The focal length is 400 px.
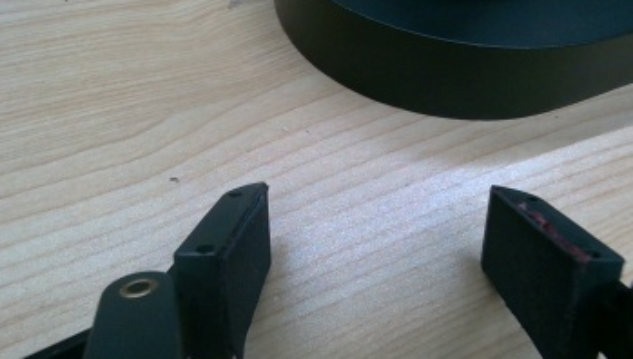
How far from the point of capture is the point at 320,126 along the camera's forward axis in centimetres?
13.1

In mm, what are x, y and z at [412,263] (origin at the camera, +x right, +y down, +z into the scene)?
(26, 23, 105)

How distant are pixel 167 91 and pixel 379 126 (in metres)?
0.075

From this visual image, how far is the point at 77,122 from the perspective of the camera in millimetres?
136

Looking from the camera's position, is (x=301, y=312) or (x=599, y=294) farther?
(x=301, y=312)

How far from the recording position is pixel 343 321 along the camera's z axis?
3.85 inches

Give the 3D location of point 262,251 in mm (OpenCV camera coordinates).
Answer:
(-12, 15, 85)

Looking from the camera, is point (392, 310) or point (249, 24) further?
point (249, 24)

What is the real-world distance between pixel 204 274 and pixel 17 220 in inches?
3.37

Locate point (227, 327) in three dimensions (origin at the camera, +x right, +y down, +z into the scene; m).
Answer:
(-0.015, 0.025, 0.067)

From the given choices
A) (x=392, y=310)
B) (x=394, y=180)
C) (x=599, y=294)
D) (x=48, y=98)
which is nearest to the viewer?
(x=599, y=294)

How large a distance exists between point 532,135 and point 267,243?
94mm

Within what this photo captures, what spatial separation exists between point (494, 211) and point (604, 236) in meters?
0.048

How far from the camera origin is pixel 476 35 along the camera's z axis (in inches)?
5.83

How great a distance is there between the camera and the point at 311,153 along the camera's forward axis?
126 mm

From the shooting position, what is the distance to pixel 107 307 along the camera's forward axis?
6.1cm

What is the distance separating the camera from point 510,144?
12.4 cm

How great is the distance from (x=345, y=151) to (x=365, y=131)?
11mm

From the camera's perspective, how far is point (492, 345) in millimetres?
93

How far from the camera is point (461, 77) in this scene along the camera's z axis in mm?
115

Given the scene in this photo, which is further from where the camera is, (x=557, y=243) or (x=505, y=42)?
(x=505, y=42)

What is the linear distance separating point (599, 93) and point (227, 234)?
0.136 m

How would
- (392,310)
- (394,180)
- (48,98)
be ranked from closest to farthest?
(392,310), (394,180), (48,98)
